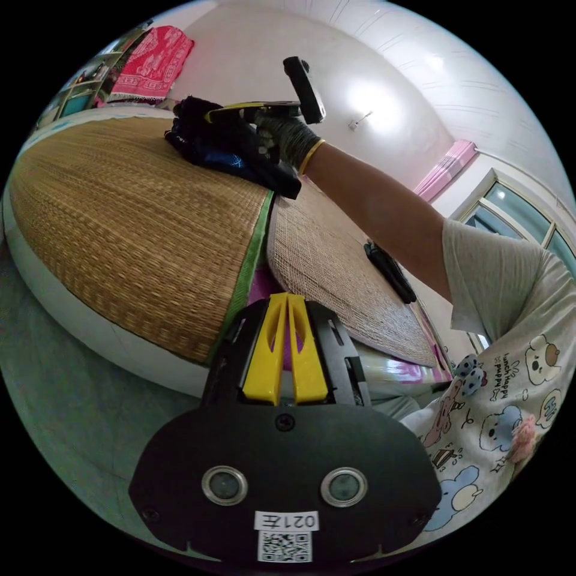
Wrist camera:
> How far back from the lens is the surface at (292, 190)? Answer in metres. A rough figure will do. Reply in plain English.
Seen from the camera, the surface at (292, 190) lies at a depth of 0.56 m.
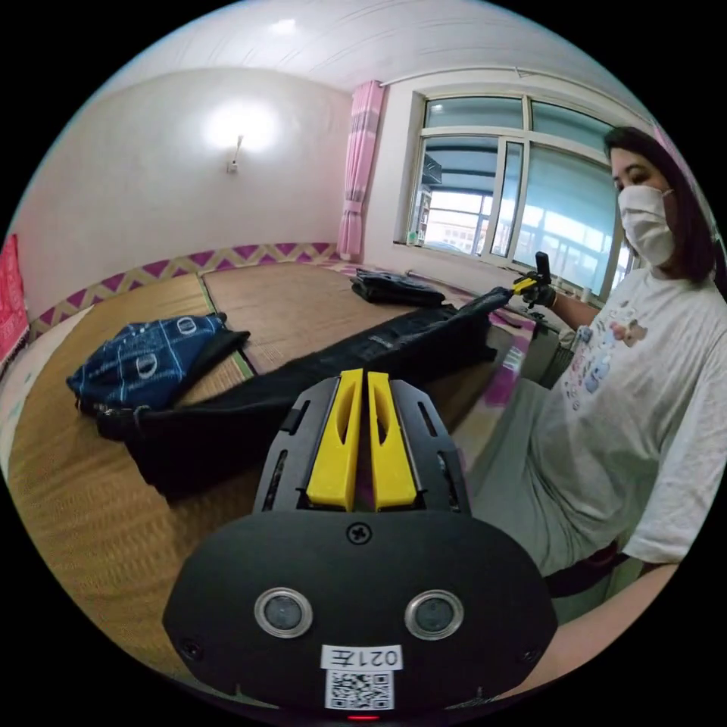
> How far back from the lens is the surface at (390, 332)? Answer in metres. A rough figure will do. Reply in plain English.
Seen from the camera, the surface at (390, 332) lies at a depth of 0.65 m.
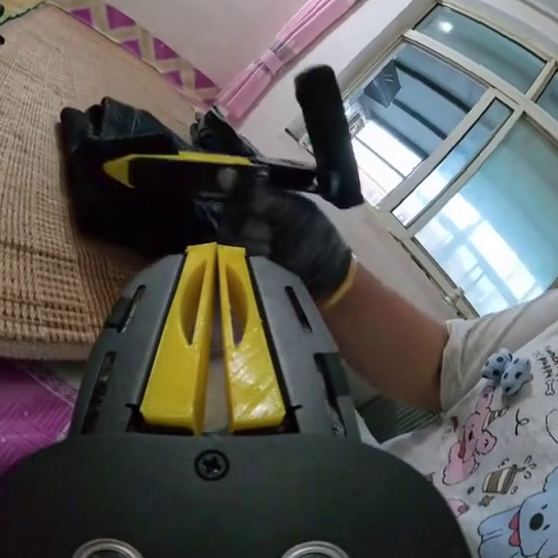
> How far back from the lens is the surface at (138, 32)? Answer in metres. A rough figure will do. Reply in plain English.
Seen from the camera, the surface at (138, 32) lies at a depth of 1.36 m.
